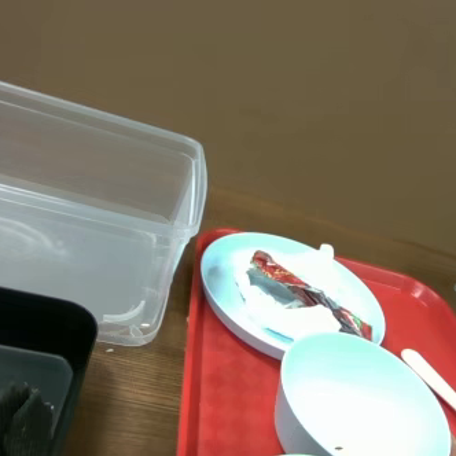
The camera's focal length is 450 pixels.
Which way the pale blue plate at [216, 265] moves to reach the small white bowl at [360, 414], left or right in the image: right.
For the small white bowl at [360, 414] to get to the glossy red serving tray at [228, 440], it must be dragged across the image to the left.
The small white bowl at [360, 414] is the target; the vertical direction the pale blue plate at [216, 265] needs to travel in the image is down.
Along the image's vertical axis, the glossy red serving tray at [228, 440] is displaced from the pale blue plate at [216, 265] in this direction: down.
